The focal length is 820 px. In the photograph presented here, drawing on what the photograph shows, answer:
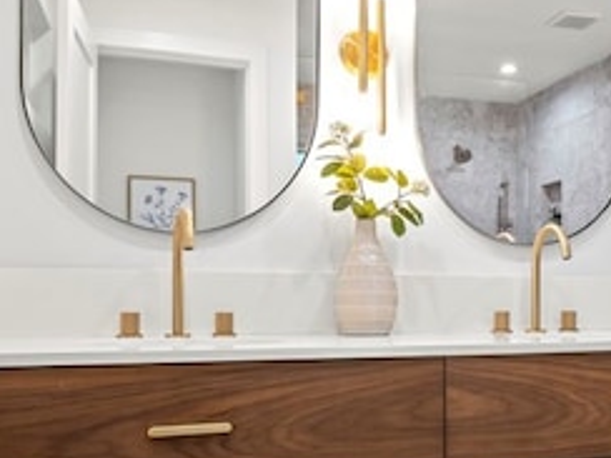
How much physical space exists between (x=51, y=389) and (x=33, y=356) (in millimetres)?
55

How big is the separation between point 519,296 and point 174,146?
94cm

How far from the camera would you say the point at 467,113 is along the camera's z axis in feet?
7.06

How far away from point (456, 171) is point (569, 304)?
47cm

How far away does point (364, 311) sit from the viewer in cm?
189

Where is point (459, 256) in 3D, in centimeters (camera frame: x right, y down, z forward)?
(41, 7, 212)

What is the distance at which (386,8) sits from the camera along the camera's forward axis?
2147mm

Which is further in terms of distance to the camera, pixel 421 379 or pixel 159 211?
pixel 159 211

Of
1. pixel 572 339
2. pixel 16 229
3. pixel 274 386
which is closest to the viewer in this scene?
pixel 274 386

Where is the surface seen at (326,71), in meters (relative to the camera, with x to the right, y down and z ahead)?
(0.06, -0.39, 2.09)

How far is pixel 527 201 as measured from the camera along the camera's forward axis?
2.15 meters

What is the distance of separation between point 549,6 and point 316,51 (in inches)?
27.0

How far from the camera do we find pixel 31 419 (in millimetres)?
1274

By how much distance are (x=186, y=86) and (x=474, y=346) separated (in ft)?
3.16

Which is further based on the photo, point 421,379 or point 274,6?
point 274,6

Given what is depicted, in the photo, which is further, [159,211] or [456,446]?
[159,211]

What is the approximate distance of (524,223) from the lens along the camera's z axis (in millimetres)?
2150

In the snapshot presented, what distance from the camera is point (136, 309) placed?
74.5 inches

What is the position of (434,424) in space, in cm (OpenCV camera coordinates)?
(23, 35, 141)

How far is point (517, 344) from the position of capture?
148 centimetres

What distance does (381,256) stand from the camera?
193 cm

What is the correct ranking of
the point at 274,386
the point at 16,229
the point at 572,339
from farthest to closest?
the point at 16,229 → the point at 572,339 → the point at 274,386

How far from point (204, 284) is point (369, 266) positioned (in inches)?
14.9
